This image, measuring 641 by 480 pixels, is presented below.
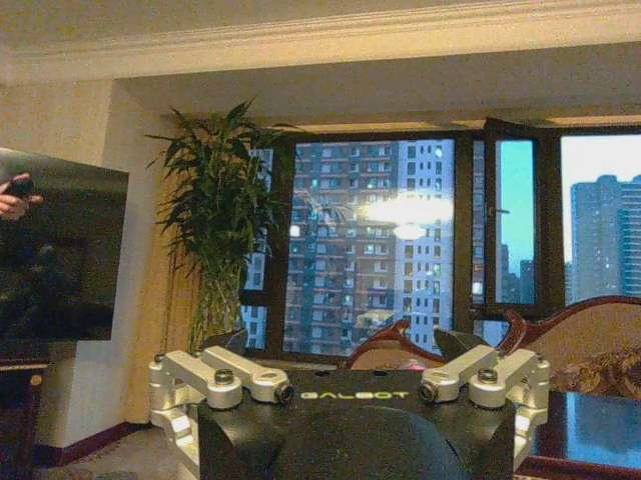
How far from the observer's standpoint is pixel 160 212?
271.2cm

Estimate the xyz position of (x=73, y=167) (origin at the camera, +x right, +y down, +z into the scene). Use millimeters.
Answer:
(-1247, -389, 1983)

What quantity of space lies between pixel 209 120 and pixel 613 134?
279.8cm

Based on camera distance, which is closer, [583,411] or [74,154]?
[583,411]

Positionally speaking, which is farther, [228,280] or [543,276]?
[543,276]

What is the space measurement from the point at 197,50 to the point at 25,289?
1.507 metres

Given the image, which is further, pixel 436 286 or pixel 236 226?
pixel 436 286

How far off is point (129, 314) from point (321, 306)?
1.298m

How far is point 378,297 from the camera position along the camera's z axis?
2.880 meters

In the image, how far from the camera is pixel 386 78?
2174 millimetres

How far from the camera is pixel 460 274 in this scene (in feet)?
9.092

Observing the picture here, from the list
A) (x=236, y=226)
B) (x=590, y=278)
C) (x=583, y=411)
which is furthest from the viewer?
(x=590, y=278)

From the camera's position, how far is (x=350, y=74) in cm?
214.1

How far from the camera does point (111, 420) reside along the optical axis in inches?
94.75

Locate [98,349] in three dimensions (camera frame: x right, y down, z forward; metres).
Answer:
(-1.293, 0.614, 2.288)

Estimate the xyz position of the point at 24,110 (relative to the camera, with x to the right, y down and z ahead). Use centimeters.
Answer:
(-179.4, -81.3, 238.2)

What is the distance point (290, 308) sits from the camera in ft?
9.779

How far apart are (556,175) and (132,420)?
3259 millimetres

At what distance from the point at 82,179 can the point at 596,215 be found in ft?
10.334

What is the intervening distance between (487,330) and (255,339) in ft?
5.416

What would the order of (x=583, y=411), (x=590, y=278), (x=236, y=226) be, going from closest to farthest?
(x=583, y=411), (x=236, y=226), (x=590, y=278)

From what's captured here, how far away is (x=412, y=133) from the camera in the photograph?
2.947 m

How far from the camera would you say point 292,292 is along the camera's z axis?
2.990 meters
